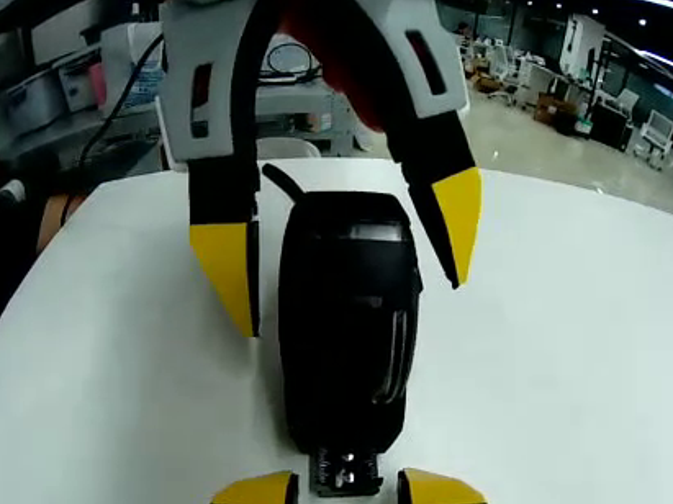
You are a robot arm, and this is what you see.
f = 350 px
**Need depth of the point at (171, 436) from the camera. A rough figure will do. Say it as you would aloud.**
thirteen centimetres

**Which sits further from the lens, the point at (631, 254) or the point at (528, 69)?**
the point at (528, 69)

**is the point at (429, 478) behind the point at (344, 85) depth-wise
Yes or no?**
no

**Ranking the point at (423, 102) and the point at (570, 414) by distance from the camera, which comes out farther?**
the point at (570, 414)

**What is the direct line distance between the point at (171, 436) and the point at (528, 69)? A rough figure will do. Say it as you would aloud.**
five hundred eighteen centimetres

